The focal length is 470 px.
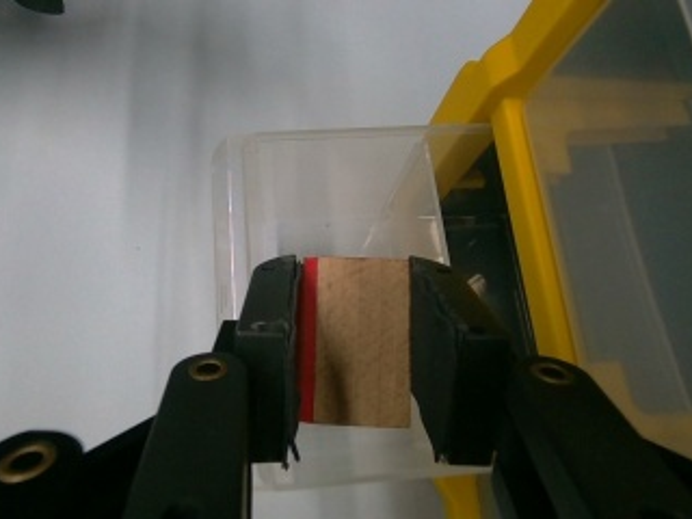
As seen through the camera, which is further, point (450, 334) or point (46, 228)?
point (46, 228)

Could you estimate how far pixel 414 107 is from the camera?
12.17 inches

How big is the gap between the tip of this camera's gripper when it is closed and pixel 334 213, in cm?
12.3

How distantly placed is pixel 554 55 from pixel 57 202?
24.7cm

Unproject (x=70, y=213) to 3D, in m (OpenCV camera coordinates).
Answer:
(-0.153, -0.026, 0.248)

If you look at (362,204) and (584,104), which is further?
(362,204)

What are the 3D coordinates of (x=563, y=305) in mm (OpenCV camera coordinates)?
(65, 14, 147)

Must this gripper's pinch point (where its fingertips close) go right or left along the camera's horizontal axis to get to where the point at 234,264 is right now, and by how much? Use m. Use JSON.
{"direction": "left", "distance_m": 0.034}

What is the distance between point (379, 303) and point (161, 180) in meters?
0.219

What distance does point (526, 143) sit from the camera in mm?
163

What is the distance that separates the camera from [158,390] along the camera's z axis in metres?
0.230

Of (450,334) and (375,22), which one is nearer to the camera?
(450,334)

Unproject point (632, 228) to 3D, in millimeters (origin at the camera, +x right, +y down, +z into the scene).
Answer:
(73, -8, 127)

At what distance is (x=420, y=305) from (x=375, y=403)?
0.018 meters

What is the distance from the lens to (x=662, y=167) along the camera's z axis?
0.119 metres

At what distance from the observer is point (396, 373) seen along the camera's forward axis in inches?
3.22

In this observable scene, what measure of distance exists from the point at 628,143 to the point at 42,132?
0.286m

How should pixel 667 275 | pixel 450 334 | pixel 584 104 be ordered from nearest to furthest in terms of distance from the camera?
pixel 450 334 → pixel 667 275 → pixel 584 104

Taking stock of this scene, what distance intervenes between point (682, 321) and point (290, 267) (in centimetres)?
9.3

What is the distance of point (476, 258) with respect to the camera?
253 mm

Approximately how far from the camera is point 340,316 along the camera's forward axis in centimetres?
8.2

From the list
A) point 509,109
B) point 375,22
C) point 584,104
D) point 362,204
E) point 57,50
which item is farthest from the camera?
point 375,22

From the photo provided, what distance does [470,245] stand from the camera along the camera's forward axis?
25.5cm

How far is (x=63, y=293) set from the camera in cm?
23.5

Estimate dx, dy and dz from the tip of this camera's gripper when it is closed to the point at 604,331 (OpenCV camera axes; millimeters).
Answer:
(72, 13, 23)

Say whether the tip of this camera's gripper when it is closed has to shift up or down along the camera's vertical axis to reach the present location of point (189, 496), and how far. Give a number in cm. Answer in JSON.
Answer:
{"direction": "down", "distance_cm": 1.6}

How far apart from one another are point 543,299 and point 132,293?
7.76 inches
